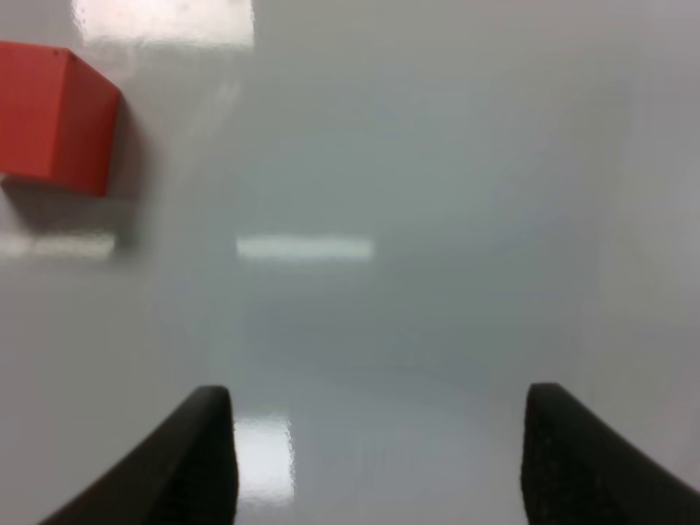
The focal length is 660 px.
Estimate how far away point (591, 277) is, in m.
0.756
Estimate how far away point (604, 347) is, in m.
0.757
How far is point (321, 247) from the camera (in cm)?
72.7
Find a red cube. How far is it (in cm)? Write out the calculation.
Position in the image: (59, 106)
Opposite edges: (42, 183), (63, 48)
Apparent span = sqrt((63 - 42)^2 + (183 - 48)^2) = 137 px
Physical span: about 12.2 cm
Distance from the camera = focal length * physical span / apparent span = 660 * 12.2 / 137 = 58.8 cm
